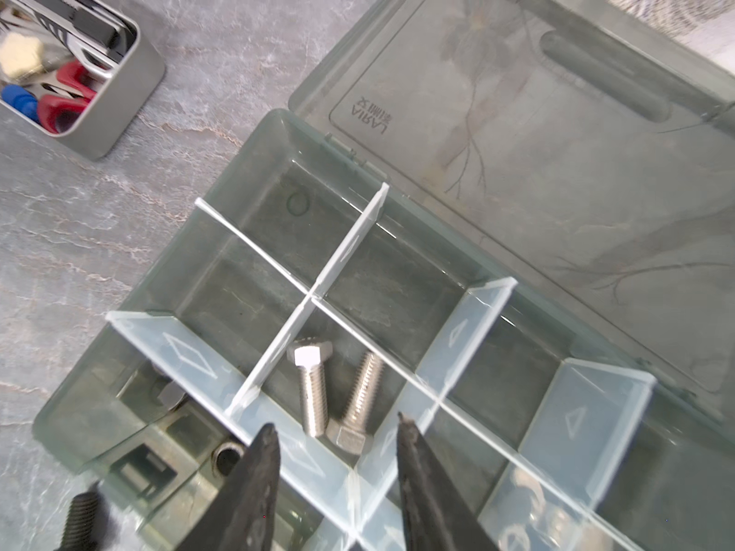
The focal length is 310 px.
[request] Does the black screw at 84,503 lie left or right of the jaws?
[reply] left
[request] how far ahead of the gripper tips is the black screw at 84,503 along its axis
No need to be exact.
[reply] 4 cm
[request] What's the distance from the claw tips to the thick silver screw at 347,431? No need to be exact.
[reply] 8 cm
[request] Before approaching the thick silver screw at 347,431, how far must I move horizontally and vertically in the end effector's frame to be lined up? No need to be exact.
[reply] right: 1 cm and down: 6 cm
